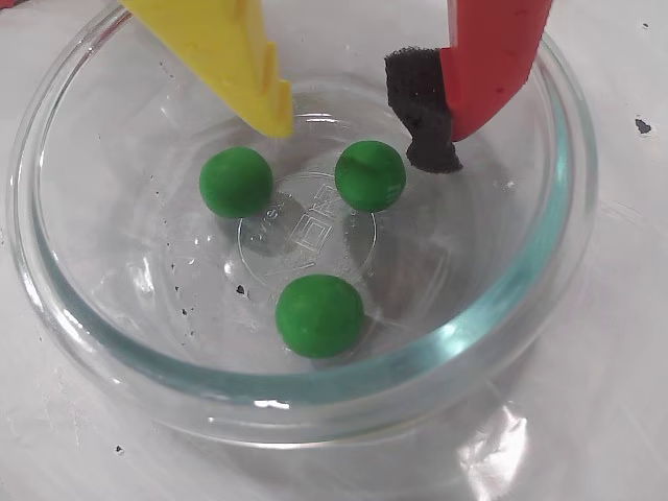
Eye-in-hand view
Query: 5 cm: is the spot at (624,340) farther than that from the camera?
(1) Yes
(2) No
Result: (1) Yes
